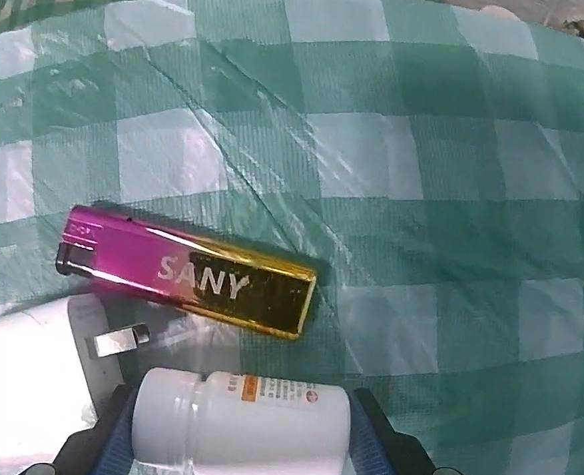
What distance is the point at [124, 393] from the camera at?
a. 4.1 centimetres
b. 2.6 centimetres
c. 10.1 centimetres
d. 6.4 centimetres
c
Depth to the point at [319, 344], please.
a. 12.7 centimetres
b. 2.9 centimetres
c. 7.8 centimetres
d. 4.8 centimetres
a
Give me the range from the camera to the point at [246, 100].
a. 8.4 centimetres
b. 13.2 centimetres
b
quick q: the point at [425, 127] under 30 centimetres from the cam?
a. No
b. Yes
b
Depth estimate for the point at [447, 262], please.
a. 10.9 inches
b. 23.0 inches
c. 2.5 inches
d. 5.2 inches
d
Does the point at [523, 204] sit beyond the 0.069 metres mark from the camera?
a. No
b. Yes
b
